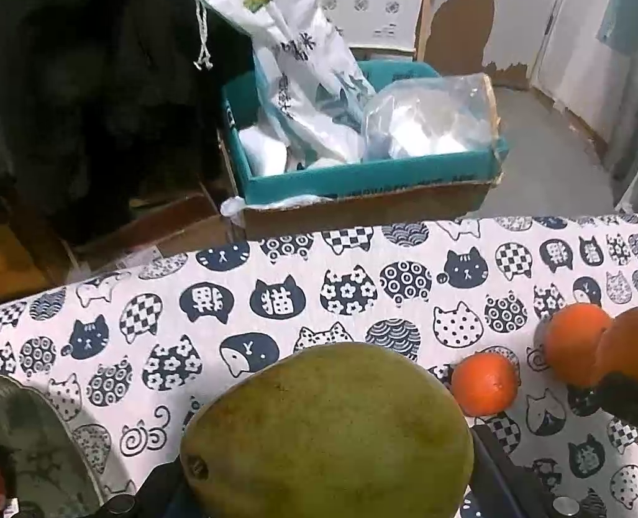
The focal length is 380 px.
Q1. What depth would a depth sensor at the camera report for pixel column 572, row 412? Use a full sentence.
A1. Relative to the camera, pixel column 572, row 412 sits at a depth of 23 centimeters.

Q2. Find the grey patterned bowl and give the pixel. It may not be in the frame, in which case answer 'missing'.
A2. column 34, row 441

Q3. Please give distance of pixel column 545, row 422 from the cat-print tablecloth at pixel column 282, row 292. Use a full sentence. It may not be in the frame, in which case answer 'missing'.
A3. A straight line from pixel column 545, row 422 to the cat-print tablecloth at pixel column 282, row 292 would be 22 centimeters long.

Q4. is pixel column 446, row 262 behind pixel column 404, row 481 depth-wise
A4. yes

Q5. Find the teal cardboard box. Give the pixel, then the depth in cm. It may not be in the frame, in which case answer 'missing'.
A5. column 369, row 168, 42 centimeters

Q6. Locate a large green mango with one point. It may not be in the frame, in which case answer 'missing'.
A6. column 326, row 460

